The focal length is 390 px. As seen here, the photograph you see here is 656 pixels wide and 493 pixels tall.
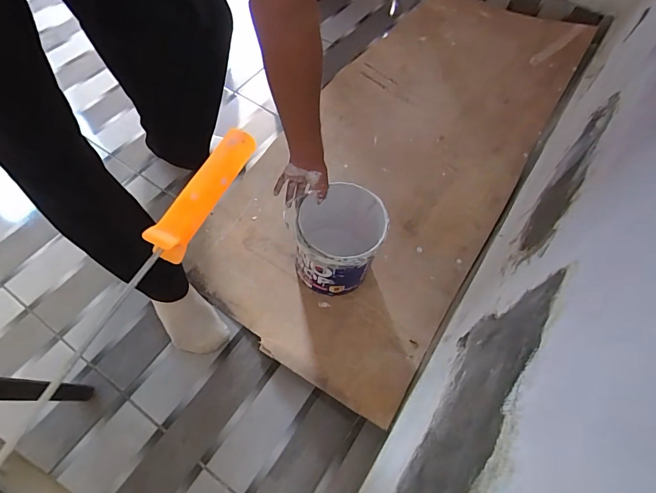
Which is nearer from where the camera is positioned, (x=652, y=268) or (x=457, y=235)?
(x=652, y=268)

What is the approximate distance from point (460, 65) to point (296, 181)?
111.2 cm

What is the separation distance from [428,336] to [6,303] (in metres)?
0.958

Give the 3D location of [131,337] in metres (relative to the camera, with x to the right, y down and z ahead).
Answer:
(-0.430, 0.199, 0.835)

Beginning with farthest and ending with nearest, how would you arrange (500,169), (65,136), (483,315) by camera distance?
(500,169), (483,315), (65,136)

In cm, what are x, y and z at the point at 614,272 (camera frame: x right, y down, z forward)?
(21.0, 2.0, 30.3)

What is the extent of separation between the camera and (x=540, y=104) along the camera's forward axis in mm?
1427

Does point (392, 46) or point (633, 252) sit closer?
point (633, 252)

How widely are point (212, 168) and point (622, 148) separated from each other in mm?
479

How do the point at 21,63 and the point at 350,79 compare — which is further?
the point at 350,79

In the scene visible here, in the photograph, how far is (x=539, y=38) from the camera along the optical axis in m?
1.517

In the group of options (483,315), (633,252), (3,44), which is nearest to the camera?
(633,252)

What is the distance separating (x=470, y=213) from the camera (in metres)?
1.098

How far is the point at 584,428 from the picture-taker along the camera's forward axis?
1.022ft

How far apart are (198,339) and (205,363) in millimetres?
55

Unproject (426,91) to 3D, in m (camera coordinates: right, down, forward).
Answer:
(0.319, -0.507, 1.308)

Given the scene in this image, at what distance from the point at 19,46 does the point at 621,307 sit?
0.659m

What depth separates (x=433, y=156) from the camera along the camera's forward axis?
45.77 inches

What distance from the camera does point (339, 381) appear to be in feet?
2.609

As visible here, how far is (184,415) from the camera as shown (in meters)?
0.777

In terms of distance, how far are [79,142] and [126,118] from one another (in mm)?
727

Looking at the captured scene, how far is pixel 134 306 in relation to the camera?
2.833ft

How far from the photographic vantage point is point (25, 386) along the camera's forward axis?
76.0 cm
